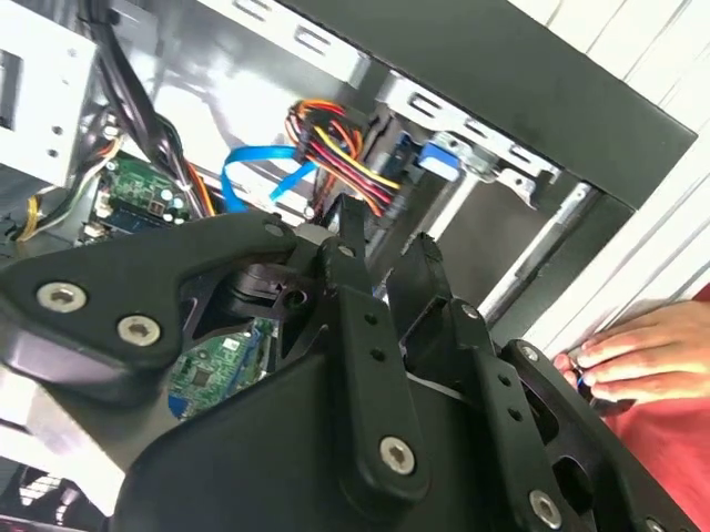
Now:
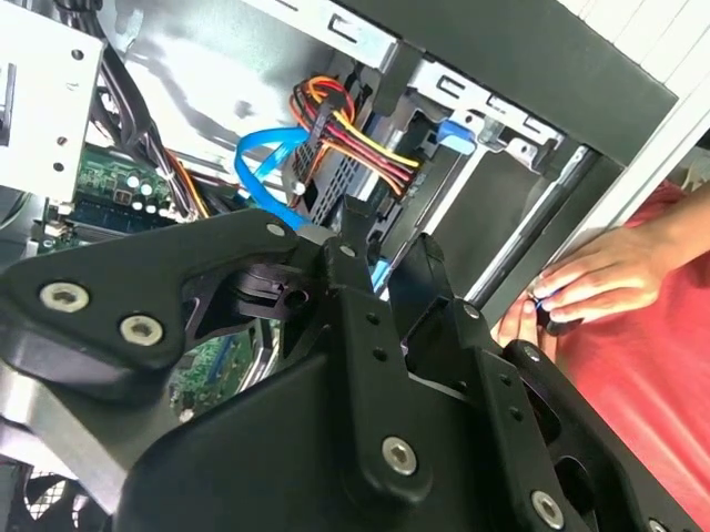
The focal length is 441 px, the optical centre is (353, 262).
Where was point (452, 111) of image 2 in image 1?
[433, 133]
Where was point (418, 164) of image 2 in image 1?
[398, 186]
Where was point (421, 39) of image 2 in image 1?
[387, 53]
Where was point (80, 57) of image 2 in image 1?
[74, 55]
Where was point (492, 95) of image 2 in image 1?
[471, 118]
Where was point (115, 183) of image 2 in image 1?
[152, 195]
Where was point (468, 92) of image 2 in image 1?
[445, 113]
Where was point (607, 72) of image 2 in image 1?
[603, 101]
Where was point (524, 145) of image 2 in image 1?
[518, 177]
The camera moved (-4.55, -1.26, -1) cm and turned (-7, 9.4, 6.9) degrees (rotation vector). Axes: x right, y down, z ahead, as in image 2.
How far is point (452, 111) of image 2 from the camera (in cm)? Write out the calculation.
Match in image 1: (433, 133)
Lens distortion: small
Without the rotation = (433, 133) rotated by (7, -9.4, -6.9) degrees = (342, 70)
Parallax in x = 342 - 452 = -110 px
Pixels from centre = 342 - 353 = -11 px
Depth = (focal length * move right - pixels from centre * move ahead) / parallax = (441 * (-4.55) - (-11) * (-1)) / (-110) = (-2006.55 - 11) / (-110) = -2017.55 / (-110) = 18.3 cm
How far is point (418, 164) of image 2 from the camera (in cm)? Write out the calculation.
Match in image 1: (398, 186)
Lens distortion: small
Without the rotation = (398, 186) rotated by (7, -9.4, -6.9) degrees = (313, 129)
Parallax in x = 313 - 418 = -105 px
Pixels from centre = 313 - 353 = -40 px
Depth = (focal length * move right - pixels from centre * move ahead) / parallax = (441 * (-4.55) - (-40) * (-1)) / (-105) = (-2006.55 - 40) / (-105) = -2046.55 / (-105) = 19.5 cm
